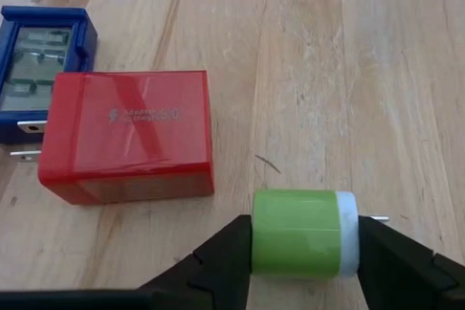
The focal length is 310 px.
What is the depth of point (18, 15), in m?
0.13
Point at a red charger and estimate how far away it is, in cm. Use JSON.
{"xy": [128, 144], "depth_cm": 10.5}
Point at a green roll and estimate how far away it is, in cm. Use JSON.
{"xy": [304, 248], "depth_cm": 9.8}
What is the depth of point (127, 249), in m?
0.12
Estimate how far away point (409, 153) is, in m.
0.15
